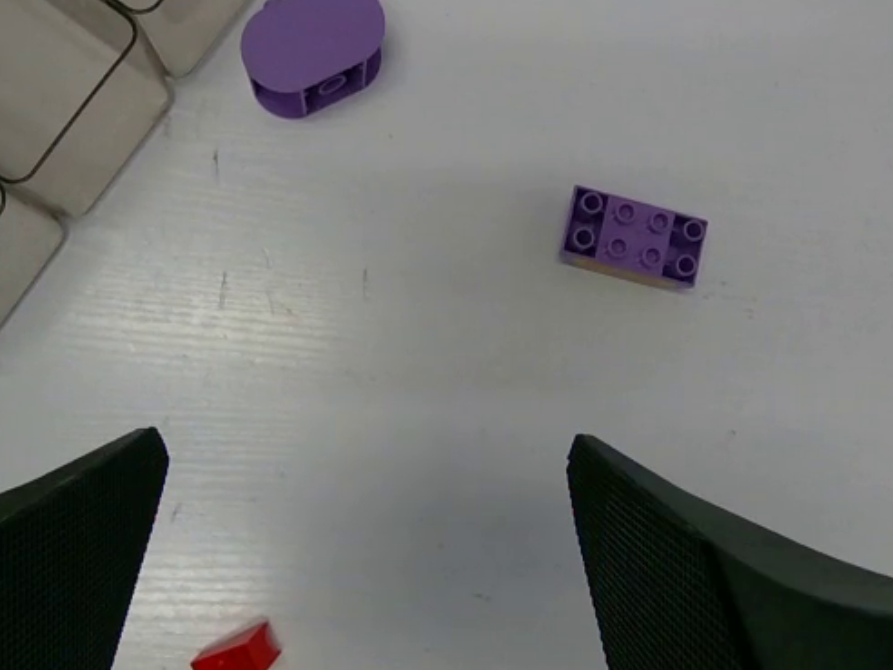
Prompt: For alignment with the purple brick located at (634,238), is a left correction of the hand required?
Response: no

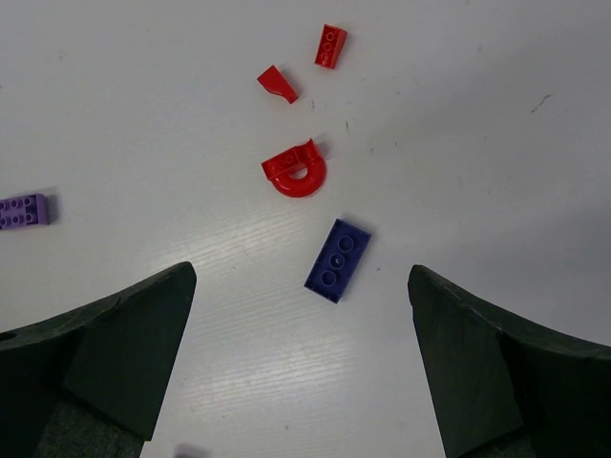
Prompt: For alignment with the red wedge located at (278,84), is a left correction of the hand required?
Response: yes

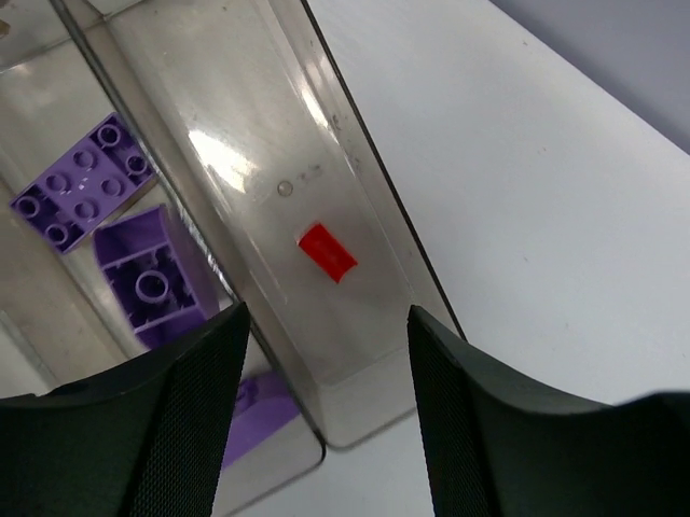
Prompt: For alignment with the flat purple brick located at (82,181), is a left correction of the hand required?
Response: yes

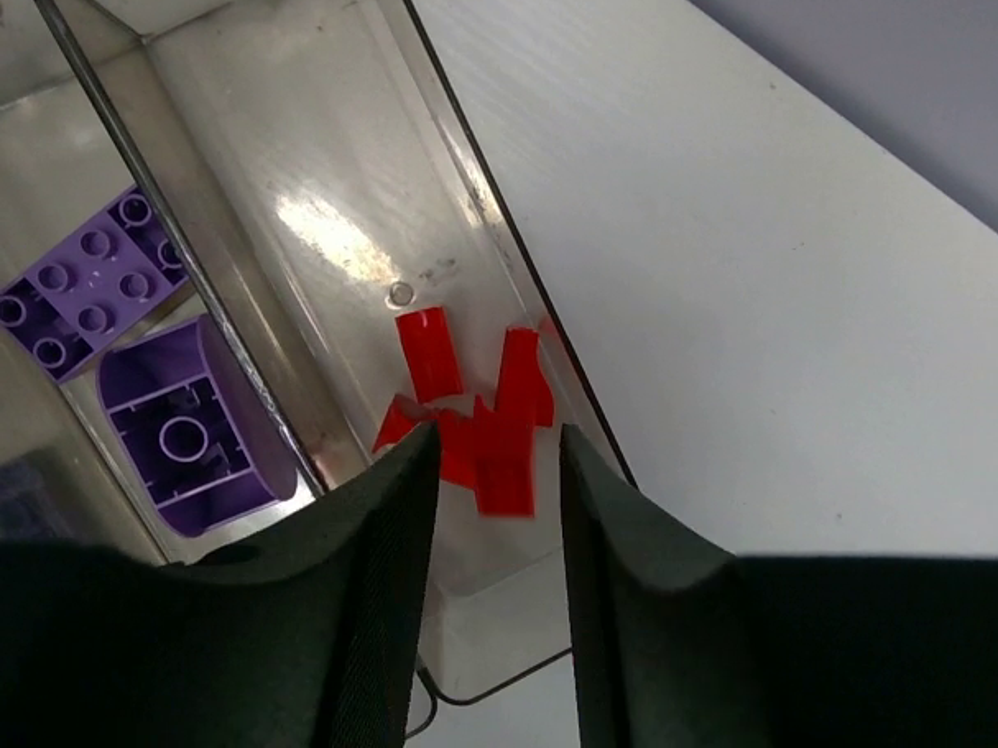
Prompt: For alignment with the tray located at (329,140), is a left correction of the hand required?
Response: yes

